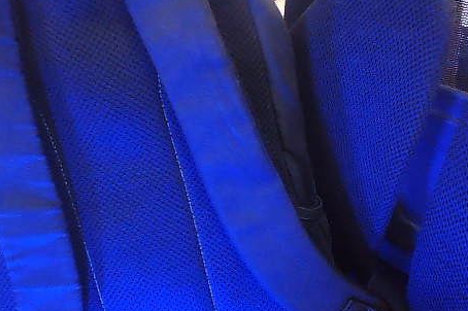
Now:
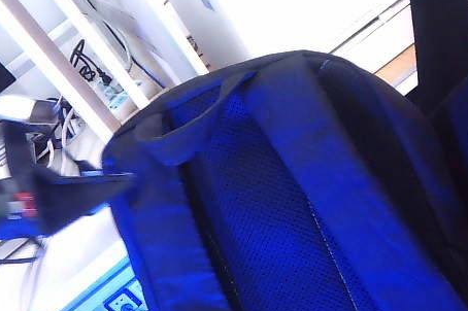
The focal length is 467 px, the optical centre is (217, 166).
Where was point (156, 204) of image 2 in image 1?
out of view
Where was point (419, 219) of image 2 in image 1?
[263, 121]
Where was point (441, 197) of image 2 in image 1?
[287, 102]
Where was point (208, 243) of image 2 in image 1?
[42, 121]
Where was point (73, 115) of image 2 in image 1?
out of view
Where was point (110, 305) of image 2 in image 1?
out of view
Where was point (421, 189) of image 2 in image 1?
[269, 90]
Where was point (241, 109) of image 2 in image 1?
out of view
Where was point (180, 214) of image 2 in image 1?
[11, 80]
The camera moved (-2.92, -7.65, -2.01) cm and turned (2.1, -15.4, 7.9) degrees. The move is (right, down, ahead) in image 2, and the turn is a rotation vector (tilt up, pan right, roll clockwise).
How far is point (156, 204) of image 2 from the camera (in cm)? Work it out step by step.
Same point in image 1: out of view, so can't triangulate
Depth ≈ 39.9 cm
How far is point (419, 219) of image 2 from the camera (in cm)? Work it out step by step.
Same point in image 1: (263, 121)
Lens distortion: small
Without the rotation = (263, 121) rotated by (-2.1, 15.4, -7.9) degrees = (390, 121)
Disparity in y = 121 - 219 = -98 px
Pixels from centre = 121 - 166 = -45 px
Depth = (focal length × move down - pixels from centre × move ahead) / disparity = (467 × (-7.65) - (-45) × (-2.01)) / (-98) = (-3572.55 - 90.45) / (-98) = -3663 / (-98) = 37.4 cm
